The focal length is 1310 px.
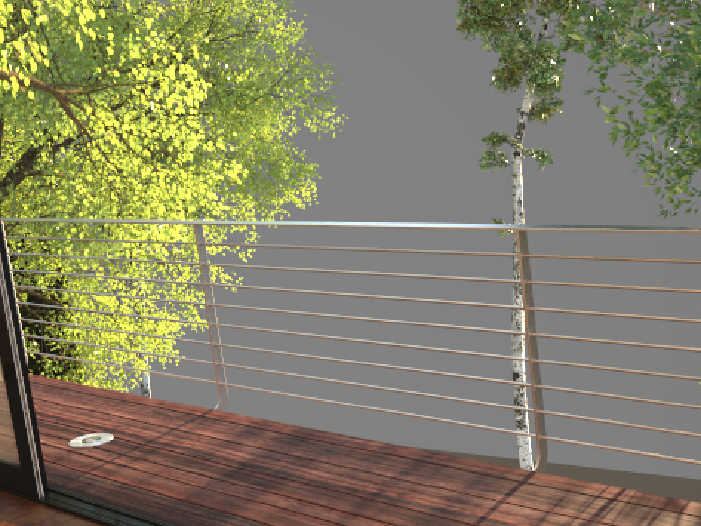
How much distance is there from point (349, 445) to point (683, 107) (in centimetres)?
463

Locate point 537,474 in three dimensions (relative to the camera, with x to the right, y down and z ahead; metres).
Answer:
(0.58, 0.66, 4.04)

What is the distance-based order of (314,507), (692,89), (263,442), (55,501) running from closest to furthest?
(314,507) < (55,501) < (263,442) < (692,89)

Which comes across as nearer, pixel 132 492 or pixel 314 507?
pixel 314 507

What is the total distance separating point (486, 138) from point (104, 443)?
62.5ft

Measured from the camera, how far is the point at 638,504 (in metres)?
3.70

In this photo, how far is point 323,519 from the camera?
3879 mm

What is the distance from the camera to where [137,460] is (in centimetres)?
471

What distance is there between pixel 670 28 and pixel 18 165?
34.2ft

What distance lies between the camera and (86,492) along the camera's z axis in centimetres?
440

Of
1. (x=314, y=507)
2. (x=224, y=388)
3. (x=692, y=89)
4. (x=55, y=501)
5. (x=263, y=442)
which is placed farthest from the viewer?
(x=692, y=89)

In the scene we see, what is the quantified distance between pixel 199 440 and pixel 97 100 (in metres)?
8.55

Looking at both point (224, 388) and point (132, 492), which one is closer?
point (132, 492)

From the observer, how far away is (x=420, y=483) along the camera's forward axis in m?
4.10

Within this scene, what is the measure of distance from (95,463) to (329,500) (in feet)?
3.66

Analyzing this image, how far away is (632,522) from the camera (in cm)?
357

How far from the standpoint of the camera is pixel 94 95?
12805 millimetres

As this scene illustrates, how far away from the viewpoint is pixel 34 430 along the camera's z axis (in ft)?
14.6

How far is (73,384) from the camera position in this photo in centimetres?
604

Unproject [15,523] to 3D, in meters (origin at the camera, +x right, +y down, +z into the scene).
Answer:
(-1.09, 0.85, 4.20)

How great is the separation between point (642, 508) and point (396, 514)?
71cm

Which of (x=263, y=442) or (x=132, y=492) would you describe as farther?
(x=263, y=442)

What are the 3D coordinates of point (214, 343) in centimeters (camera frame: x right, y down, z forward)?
(-55, 33, 530)
